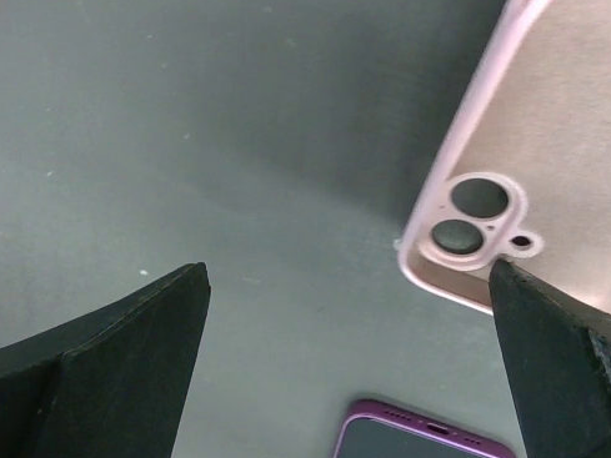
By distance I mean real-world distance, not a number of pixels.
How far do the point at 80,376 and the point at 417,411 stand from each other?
0.470ft

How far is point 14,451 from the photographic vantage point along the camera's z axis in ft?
0.226

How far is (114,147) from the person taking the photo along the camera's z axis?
0.176 meters

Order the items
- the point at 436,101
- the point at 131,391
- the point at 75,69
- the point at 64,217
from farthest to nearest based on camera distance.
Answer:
the point at 64,217 > the point at 75,69 > the point at 436,101 > the point at 131,391

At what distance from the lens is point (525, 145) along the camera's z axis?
0.128 metres

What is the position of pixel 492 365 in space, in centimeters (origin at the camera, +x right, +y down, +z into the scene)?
(6.6, 4.8, 16.8)

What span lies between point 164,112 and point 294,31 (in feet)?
0.176

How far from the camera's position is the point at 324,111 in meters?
0.143

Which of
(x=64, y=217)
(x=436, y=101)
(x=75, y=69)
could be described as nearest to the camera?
(x=436, y=101)

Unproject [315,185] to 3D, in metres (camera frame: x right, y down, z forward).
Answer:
(0.003, -0.014, 0.156)

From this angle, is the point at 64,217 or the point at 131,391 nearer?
the point at 131,391

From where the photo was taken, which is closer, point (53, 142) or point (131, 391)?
point (131, 391)

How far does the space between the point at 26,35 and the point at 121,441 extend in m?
0.136

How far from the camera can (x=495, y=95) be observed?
0.124m

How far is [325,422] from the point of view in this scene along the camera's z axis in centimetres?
21.3

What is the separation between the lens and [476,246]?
0.148 meters

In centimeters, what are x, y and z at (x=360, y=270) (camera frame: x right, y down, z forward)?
(1.9, 1.4, 16.7)

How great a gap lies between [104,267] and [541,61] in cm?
18.0

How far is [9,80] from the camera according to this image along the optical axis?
6.96 inches

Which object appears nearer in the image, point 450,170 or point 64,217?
point 450,170

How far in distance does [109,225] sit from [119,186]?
20 millimetres

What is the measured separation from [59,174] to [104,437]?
129 millimetres

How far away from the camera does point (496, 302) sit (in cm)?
14.0
